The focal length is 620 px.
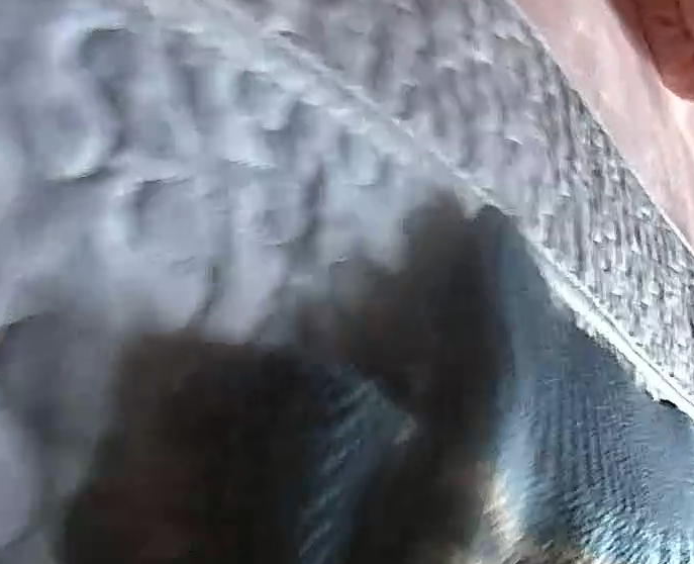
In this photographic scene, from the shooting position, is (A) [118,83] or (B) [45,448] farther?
(A) [118,83]

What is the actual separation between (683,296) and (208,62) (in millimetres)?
469

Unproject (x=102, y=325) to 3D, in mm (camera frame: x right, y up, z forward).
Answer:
(-41, -6, 99)

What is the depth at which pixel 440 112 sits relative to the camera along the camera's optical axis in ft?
0.67

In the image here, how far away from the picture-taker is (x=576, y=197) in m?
0.30

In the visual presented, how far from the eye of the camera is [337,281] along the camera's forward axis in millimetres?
148

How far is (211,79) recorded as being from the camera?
131mm

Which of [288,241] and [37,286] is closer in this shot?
[37,286]

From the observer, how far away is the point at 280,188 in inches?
5.46

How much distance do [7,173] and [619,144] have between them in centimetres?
41.3

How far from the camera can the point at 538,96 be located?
11.58 inches

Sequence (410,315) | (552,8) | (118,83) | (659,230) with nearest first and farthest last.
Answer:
(118,83) → (410,315) → (552,8) → (659,230)

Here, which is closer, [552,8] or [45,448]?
[45,448]

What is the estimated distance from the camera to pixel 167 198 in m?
0.12

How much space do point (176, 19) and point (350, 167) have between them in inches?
2.31

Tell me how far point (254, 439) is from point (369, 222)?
66 millimetres

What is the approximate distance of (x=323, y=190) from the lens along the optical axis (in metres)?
0.15

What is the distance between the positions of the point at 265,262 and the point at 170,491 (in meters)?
0.05

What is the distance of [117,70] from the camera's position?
0.11 meters

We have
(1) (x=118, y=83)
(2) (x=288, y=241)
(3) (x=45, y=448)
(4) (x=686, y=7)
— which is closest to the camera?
(3) (x=45, y=448)

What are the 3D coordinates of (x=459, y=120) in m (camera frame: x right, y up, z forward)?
(0.039, 0.058, 0.214)

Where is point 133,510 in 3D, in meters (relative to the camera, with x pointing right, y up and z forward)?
(-0.038, -0.039, 0.099)

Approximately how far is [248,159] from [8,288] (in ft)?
0.20
